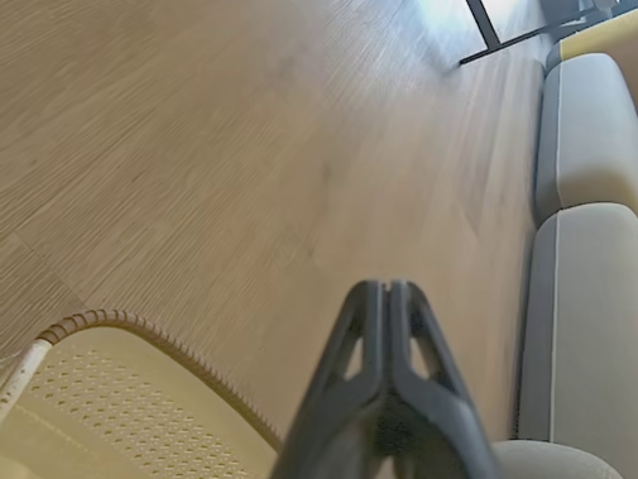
- Find the distance between the seat seen at x=595, y=292 and the basket seen at x=126, y=379.
- 1332 mm
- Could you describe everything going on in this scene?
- A dark gripper with closed fingers points out over a wood-look floor. A pale yellowish item with small perforations and a stitched brown edge sits at the lower left, and grey cushioned furniture runs along the right side. Near the top, a thin dark metal frame stands on the floor where bright light reflects.
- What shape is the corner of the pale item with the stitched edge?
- Its corner is rounded.
- how far away is the spot at pixel x=471, y=276 from the camera in this shot
- 1413 mm
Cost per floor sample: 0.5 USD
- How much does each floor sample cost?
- 0.5 USD
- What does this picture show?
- It shows a gripper above a wood-look floor, with grey cushioned furniture on the right and a pale perforated item with a stitched edge at the lower left.
